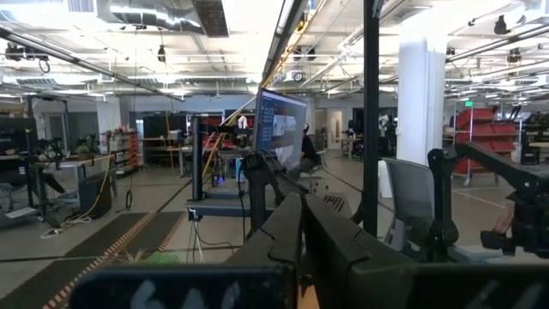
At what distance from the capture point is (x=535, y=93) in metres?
5.24

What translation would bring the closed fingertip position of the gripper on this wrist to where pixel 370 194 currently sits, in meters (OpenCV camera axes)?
(0.281, 0.095, 0.760)

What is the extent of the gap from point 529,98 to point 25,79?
9.51m

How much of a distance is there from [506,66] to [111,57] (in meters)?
7.35

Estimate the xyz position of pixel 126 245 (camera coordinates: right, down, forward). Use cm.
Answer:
(-174.7, 100.9, 319.7)

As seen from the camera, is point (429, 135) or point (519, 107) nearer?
point (429, 135)

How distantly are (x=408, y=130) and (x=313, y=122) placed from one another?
230.8 centimetres

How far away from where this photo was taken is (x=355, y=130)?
5.59m

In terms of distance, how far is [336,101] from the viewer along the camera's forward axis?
5623mm

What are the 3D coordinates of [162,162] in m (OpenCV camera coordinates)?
(-2.433, 0.098, 5.883)

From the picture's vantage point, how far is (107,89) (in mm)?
5393

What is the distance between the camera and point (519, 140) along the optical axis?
5084mm

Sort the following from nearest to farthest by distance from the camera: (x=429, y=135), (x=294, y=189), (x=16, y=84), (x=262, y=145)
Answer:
1. (x=294, y=189)
2. (x=262, y=145)
3. (x=429, y=135)
4. (x=16, y=84)

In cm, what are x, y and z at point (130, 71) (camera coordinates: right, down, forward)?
(-286.2, -168.8, 539.3)

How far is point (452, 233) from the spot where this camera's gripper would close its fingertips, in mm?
1032

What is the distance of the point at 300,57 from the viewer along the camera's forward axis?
5386 mm

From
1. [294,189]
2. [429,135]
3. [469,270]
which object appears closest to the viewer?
[469,270]

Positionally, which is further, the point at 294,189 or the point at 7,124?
the point at 7,124

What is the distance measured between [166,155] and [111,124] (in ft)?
3.92

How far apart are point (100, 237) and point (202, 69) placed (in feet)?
11.34

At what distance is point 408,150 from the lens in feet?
11.65

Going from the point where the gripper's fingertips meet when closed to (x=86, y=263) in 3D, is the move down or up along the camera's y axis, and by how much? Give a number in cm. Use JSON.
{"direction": "down", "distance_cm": 105.0}

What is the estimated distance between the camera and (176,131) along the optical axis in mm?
5618

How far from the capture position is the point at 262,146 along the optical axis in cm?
124.8

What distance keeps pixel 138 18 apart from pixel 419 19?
136.90 inches

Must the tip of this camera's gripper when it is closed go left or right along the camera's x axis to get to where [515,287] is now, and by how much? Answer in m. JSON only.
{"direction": "right", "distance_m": 0.021}

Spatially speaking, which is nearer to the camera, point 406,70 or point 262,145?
point 262,145
